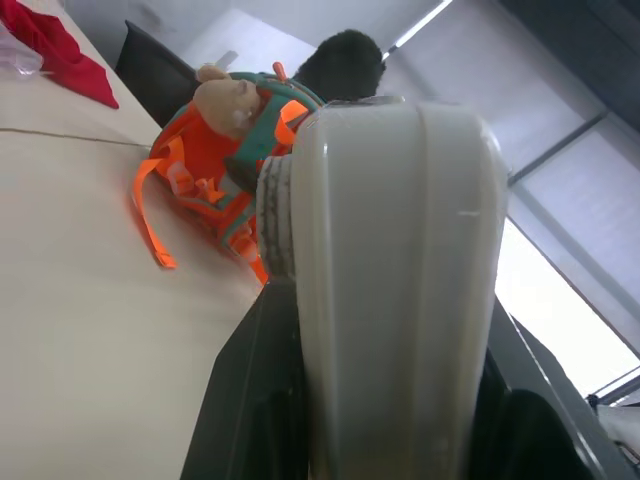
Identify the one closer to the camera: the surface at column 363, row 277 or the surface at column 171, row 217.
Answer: the surface at column 363, row 277
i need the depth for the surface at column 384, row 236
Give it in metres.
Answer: 0.058 meters
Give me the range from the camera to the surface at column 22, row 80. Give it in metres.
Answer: 0.342 meters
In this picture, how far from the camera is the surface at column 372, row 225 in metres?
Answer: 0.058 meters
